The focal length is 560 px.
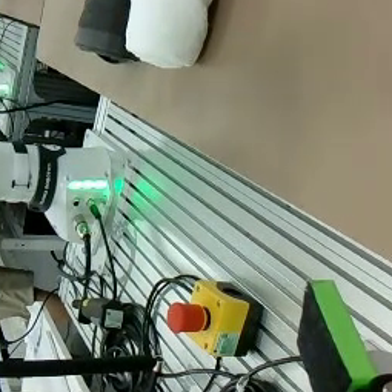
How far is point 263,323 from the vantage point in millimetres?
679

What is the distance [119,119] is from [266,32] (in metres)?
0.68

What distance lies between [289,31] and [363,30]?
0.270 ft

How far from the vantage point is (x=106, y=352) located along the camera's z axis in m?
0.99

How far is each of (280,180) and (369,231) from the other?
0.330ft

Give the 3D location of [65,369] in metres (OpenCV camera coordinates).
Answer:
(-0.177, 0.242, 0.731)

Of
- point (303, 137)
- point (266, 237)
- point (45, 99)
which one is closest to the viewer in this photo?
point (303, 137)

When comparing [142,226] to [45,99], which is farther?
[45,99]

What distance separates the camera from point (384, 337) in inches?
20.39

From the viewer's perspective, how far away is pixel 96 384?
1.02 metres

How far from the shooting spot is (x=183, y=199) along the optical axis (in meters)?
0.86

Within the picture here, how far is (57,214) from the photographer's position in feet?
3.47

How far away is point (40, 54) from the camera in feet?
3.59

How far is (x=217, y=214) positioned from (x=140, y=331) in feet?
0.94

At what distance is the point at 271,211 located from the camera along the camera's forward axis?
0.68 metres

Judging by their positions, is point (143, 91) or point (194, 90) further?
point (143, 91)

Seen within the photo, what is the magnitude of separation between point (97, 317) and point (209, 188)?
374 millimetres

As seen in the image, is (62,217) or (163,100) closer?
(163,100)

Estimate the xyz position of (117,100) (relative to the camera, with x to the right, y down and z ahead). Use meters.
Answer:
(-0.104, -0.127, 0.729)

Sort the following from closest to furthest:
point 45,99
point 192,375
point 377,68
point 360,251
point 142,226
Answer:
point 377,68 → point 360,251 → point 192,375 → point 142,226 → point 45,99

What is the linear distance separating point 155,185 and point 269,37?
1.680 ft

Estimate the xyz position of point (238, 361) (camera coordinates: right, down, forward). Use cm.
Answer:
(5.8, 21.7, 70.5)

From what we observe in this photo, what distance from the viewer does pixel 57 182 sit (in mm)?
1032
